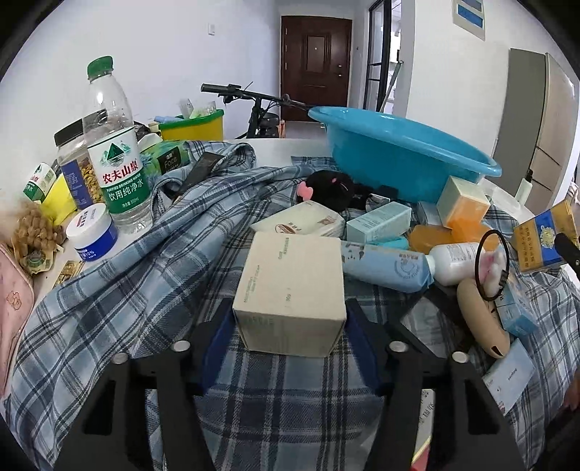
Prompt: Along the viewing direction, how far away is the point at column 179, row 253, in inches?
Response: 6.7

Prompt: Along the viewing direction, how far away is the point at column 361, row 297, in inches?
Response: 6.8

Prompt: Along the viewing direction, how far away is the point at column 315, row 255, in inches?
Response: 5.0

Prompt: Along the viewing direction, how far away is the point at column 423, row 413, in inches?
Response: 3.3

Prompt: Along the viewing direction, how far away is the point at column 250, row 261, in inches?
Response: 4.9

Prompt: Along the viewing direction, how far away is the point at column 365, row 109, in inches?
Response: 100.6

